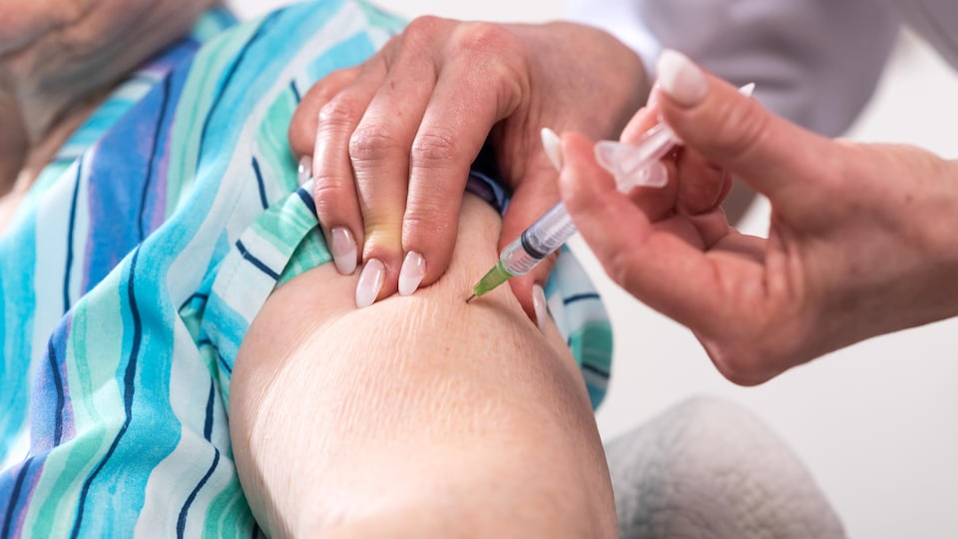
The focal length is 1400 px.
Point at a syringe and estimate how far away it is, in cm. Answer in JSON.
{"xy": [560, 220], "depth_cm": 47.2}
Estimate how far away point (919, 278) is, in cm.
44.1
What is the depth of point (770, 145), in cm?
41.5
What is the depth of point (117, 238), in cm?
57.2
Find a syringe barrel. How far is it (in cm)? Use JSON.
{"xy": [538, 241], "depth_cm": 48.1}
